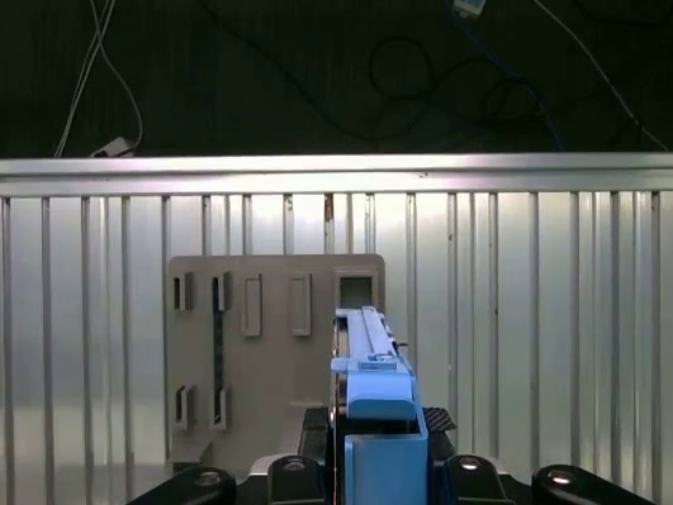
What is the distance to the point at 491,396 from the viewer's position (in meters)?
0.489

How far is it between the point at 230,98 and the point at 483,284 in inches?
40.09

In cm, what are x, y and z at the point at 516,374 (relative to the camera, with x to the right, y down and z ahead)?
(17.4, 11.8, 48.8)

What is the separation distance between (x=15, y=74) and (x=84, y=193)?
111.6 cm

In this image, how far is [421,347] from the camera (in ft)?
1.607

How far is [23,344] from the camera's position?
49.5 cm

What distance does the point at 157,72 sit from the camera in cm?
131.1

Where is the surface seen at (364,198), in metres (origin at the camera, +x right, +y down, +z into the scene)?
(0.027, -0.053, 0.488)

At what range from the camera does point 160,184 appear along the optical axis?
1.607 ft

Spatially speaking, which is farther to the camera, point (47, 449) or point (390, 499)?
point (47, 449)

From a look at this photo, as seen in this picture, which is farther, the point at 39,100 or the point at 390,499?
the point at 39,100

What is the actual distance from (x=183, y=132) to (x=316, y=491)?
1328 millimetres

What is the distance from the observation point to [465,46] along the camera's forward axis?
128.4cm

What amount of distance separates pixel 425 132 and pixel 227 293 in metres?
0.955

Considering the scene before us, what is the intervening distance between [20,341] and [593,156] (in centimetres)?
58.8

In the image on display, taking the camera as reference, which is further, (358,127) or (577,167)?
(358,127)

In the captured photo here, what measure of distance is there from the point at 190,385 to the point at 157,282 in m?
0.104

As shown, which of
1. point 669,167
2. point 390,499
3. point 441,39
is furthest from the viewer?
point 441,39

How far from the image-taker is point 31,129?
52.20 inches

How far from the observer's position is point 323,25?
4.235 ft

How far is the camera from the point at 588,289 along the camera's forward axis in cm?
48.5

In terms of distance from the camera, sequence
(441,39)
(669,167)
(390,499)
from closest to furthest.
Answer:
(390,499) < (669,167) < (441,39)

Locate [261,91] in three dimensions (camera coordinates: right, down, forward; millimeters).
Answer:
(-195, -421, 1303)
